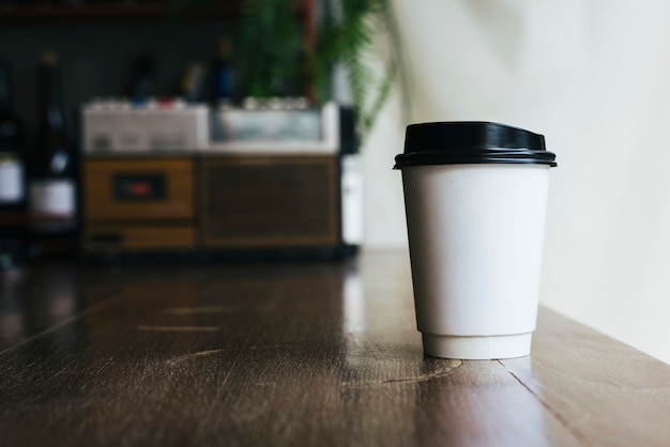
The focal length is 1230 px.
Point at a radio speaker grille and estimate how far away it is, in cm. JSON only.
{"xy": [270, 201], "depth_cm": 153.5}
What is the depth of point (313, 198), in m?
1.535
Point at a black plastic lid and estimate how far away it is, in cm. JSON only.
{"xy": [471, 144], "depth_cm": 71.4}
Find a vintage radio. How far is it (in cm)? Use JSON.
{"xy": [227, 193], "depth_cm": 154.2}
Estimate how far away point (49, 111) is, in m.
1.882
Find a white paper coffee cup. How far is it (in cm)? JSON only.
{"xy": [475, 235], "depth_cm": 72.3}
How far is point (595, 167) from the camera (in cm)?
128.2
